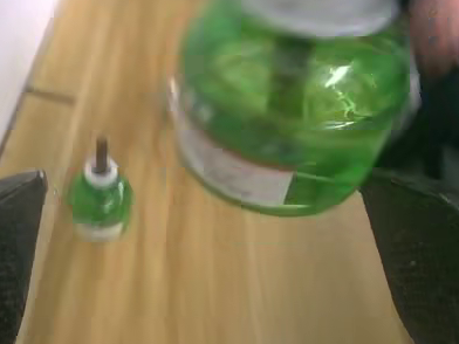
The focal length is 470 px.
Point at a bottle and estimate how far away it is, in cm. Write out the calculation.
Location: (100, 195)
Opposite edges: (70, 208), (125, 179)
Apparent span = sqrt((125 - 70)^2 + (208 - 179)^2) = 62 px
Real span ≈ 4.1 cm
Depth = focal length * real span / apparent span = 470 * 4.1 / 62 = 31.1 cm
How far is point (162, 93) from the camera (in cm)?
42.2
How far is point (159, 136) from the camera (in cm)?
38.5
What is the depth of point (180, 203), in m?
0.340
